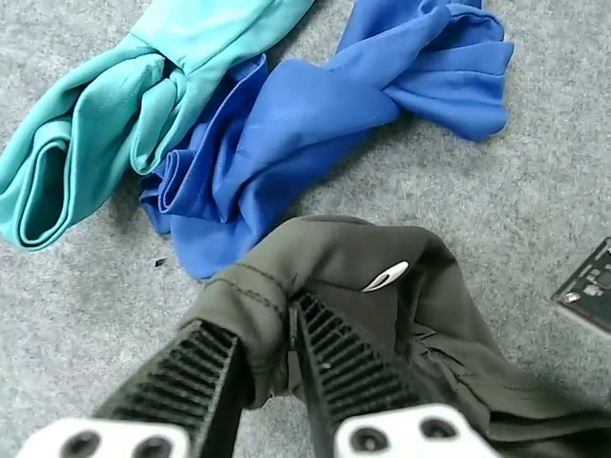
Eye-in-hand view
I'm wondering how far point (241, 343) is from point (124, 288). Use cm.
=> They're about 18.4 cm apart.
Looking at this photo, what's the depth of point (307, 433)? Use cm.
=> Depth: 24.5 cm.
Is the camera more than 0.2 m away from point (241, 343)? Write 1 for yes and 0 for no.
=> 0
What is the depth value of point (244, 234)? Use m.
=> Estimated at 0.241 m.
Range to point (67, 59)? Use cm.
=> Estimated at 29.0 cm.
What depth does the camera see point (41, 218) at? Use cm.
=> Point (41, 218) sits about 21.9 cm away.
